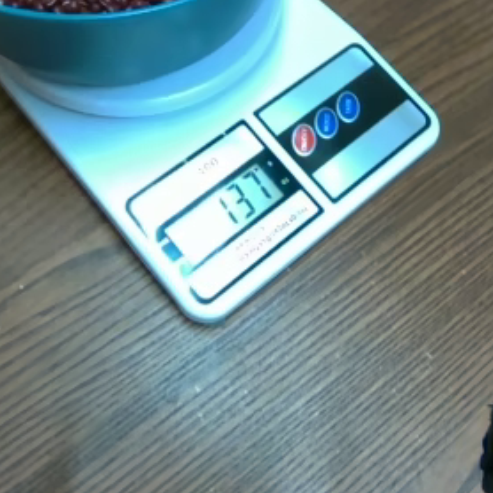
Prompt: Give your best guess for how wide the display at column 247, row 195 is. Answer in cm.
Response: 1.9 cm

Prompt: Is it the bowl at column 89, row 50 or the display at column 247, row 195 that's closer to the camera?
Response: The bowl

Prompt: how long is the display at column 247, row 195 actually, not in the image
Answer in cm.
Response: 5.1 cm

